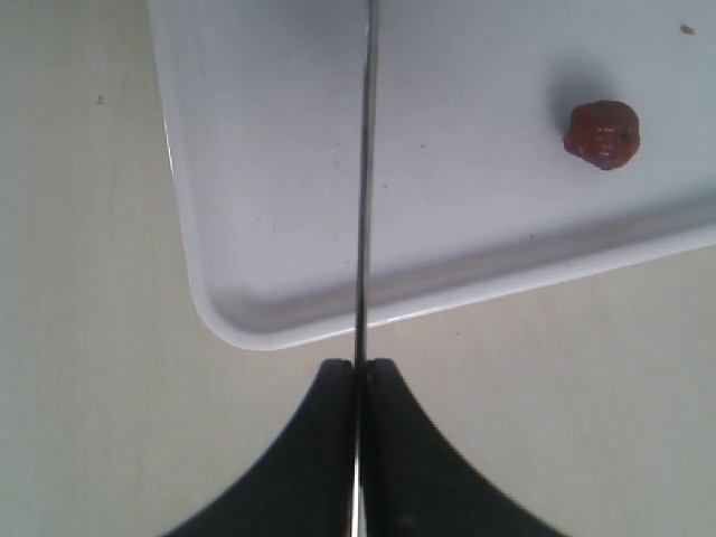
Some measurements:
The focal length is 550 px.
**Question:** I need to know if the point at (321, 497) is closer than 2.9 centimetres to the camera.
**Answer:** no

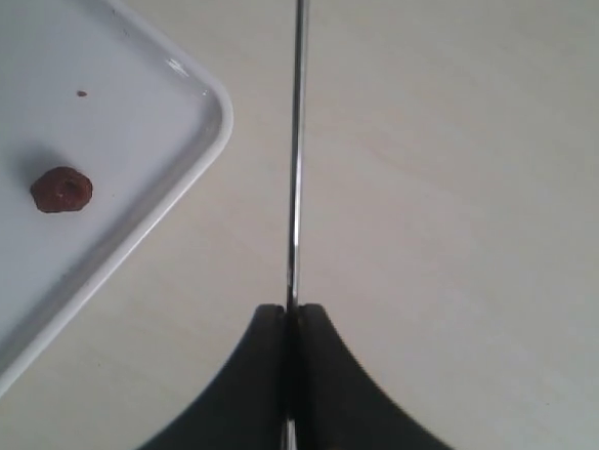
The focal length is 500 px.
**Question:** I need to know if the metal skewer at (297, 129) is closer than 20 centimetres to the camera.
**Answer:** no

